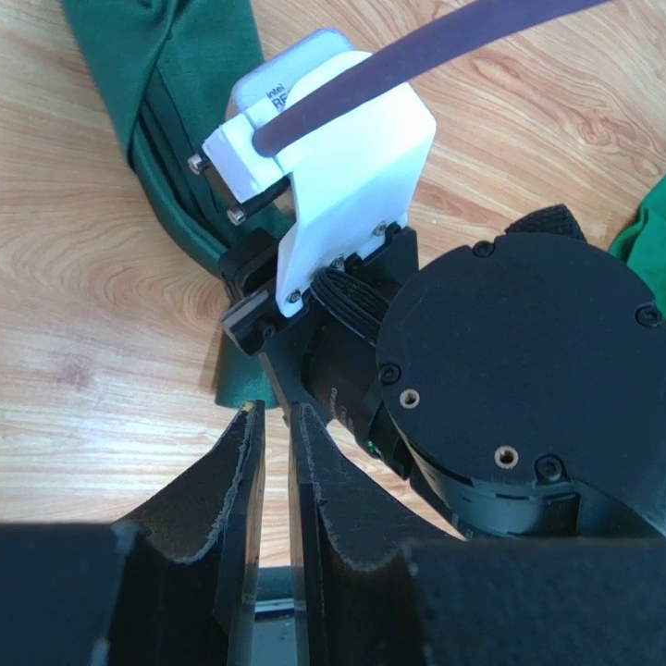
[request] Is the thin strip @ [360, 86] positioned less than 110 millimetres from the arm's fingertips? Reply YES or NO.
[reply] YES
